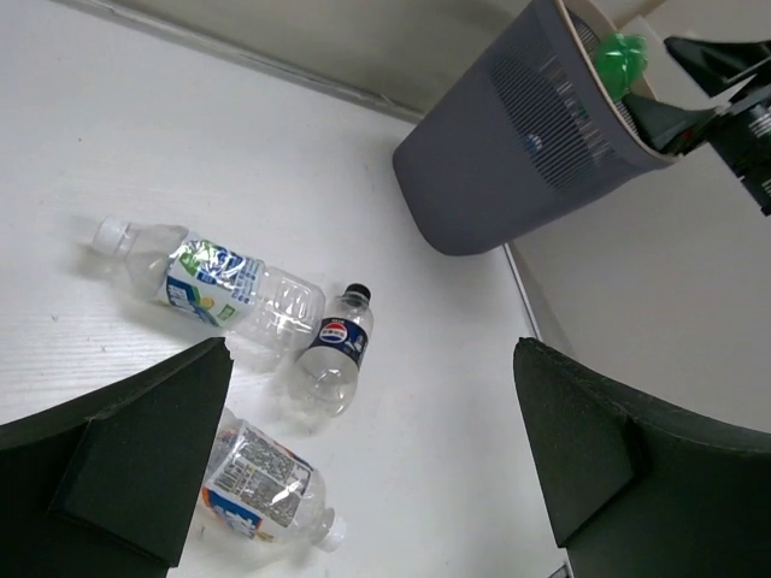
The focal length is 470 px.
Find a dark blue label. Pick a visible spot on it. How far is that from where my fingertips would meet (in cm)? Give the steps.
Where the fingertips would meet: pixel (370, 347), depth: about 14.9 cm
Dark blue label: pixel (343, 336), depth: about 45.7 cm
Forward = object depth - fingertip depth = 45.7 - 14.9 = 30.8 cm
Right of the fingertips: about -3.8 cm
Down from the fingertips: about 2.3 cm
Distance = sqrt(forward^2 + right^2 + down^2) = sqrt(30.8^2 + (-3.8)^2 + 2.3^2) = 31.1 cm
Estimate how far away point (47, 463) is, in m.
0.070
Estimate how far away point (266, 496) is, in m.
0.343
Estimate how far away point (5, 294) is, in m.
0.343
